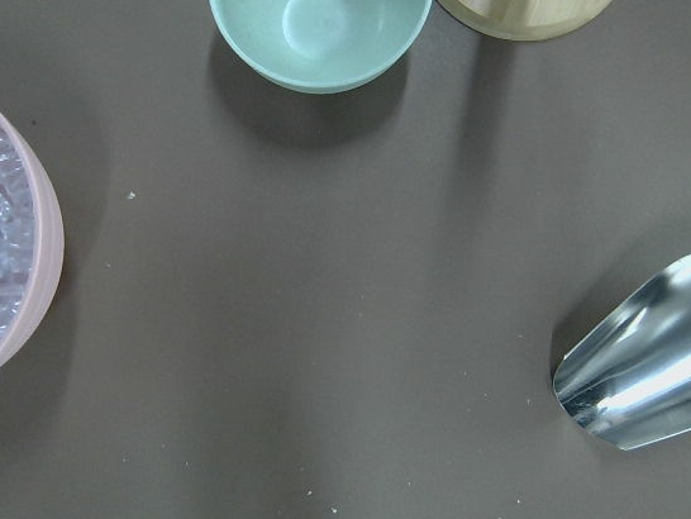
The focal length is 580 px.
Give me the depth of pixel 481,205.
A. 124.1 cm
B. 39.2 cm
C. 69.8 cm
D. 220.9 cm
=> B
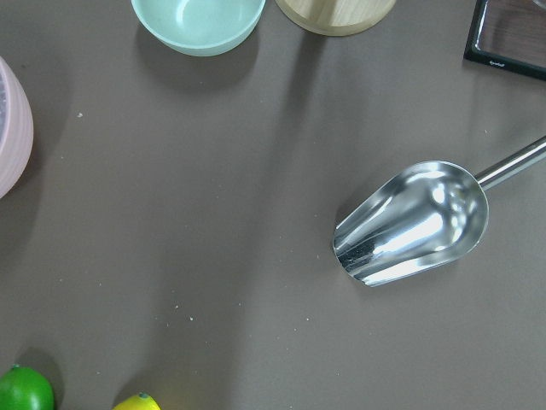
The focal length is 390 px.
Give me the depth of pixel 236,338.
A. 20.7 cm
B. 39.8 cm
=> B
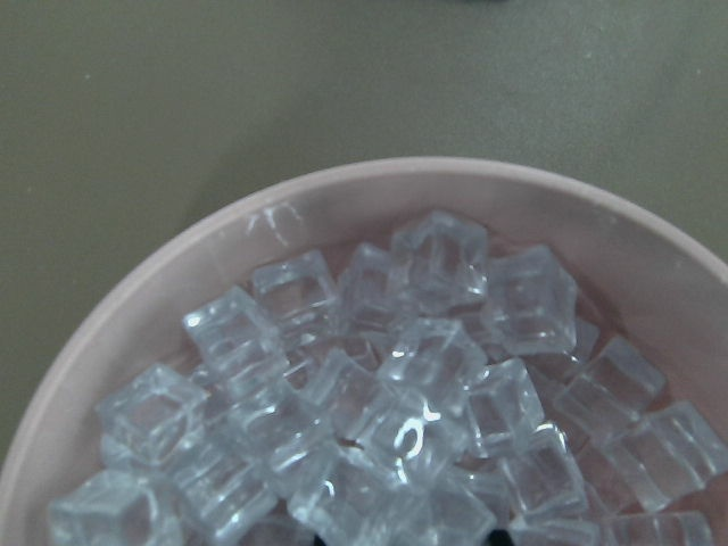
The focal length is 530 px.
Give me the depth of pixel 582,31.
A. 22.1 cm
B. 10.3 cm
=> A
